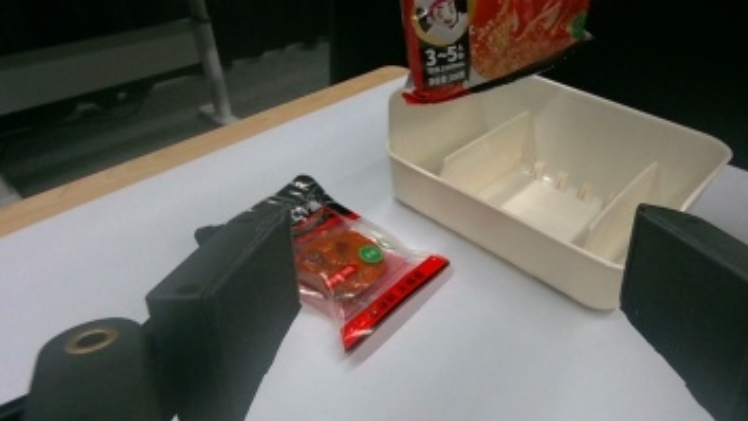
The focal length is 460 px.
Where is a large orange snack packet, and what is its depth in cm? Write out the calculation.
Location: (482, 43)
Edge pixels: (408, 51), (565, 51)
Size in pixels = 565 − 408 = 157 px
Physical size ≈ 10.4 cm
Distance = focal length × physical size ÷ size in pixels = 460 × 10.4 ÷ 157 = 30.5 cm
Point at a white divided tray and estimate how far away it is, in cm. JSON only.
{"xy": [529, 163], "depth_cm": 44.6}
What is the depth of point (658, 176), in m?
0.372
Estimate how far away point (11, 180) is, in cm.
147.8
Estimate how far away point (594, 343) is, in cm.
30.4
